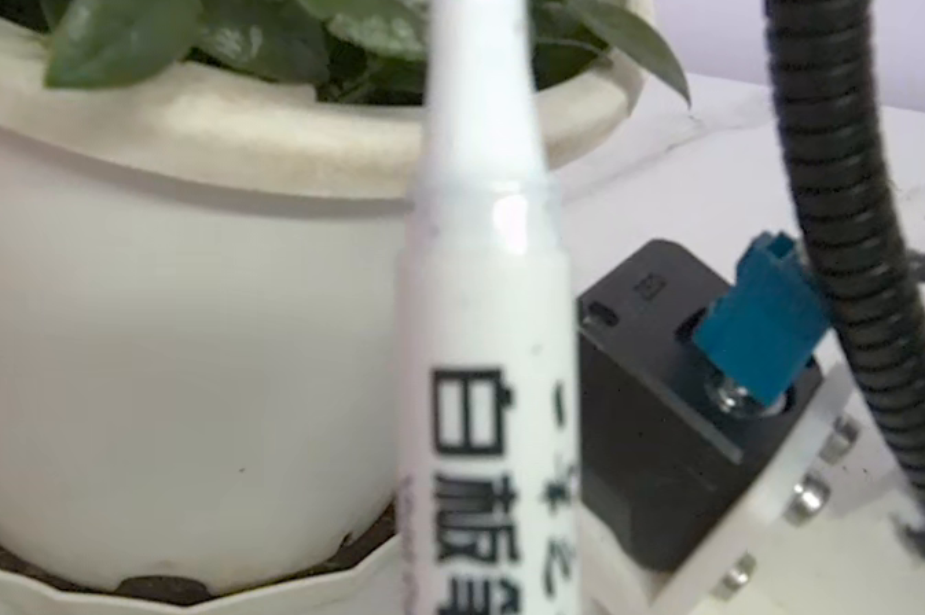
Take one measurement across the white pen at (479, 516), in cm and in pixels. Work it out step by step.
Actual span ~ 1.3 cm
Edges: (399, 518), (575, 515)
Span in the image = sqrt((575 - 399)**2 + (518 - 515)**2) = 176 px
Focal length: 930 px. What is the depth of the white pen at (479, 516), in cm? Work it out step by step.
Distance = focal length * actual span / span in the image = 930 * 1.3 / 176 = 6.9 cm
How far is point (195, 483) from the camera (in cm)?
18.9
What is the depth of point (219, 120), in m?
0.118
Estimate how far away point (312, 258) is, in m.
0.150
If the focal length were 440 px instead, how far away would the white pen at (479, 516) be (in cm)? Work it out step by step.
Distance = focal length * actual span / span in the image = 440 * 1.3 / 176 = 3.2 cm
